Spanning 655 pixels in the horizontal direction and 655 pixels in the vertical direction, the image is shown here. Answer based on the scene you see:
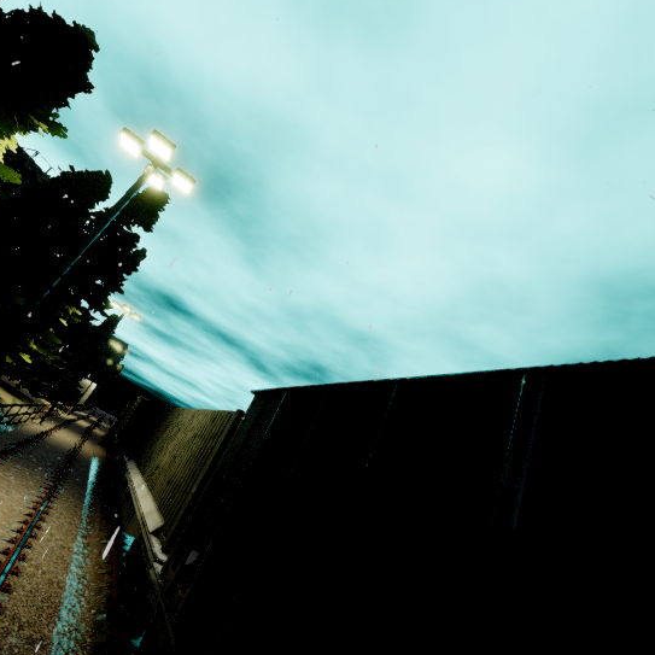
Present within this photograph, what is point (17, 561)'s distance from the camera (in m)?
7.10

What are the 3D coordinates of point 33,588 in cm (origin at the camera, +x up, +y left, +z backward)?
(-447, 512, -661)

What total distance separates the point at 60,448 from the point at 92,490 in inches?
295

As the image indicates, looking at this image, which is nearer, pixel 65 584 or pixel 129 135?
pixel 65 584

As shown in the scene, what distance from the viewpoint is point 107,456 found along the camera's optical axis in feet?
90.4

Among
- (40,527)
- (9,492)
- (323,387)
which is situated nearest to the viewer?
(323,387)

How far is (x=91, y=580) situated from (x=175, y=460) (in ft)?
9.19

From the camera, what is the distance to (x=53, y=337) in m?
26.3

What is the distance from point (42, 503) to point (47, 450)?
33.1ft

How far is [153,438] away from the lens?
1476 cm

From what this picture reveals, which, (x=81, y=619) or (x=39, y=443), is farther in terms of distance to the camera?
(x=39, y=443)

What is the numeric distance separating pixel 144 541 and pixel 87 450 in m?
23.2

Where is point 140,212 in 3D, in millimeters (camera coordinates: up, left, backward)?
(8862, 14401, -28463)

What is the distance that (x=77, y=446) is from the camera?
958 inches

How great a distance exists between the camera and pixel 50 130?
29.0 feet

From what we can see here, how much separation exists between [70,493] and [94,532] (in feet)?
11.1

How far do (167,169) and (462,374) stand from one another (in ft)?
38.8

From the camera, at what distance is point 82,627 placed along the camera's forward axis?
634 centimetres

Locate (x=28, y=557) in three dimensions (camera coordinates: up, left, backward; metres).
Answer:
(-4.47, 5.87, -7.44)

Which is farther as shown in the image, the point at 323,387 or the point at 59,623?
the point at 59,623

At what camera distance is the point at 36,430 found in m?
23.0

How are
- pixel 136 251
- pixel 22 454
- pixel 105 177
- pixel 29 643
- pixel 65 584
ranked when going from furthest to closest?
pixel 136 251
pixel 105 177
pixel 22 454
pixel 65 584
pixel 29 643

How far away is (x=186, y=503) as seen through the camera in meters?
6.96
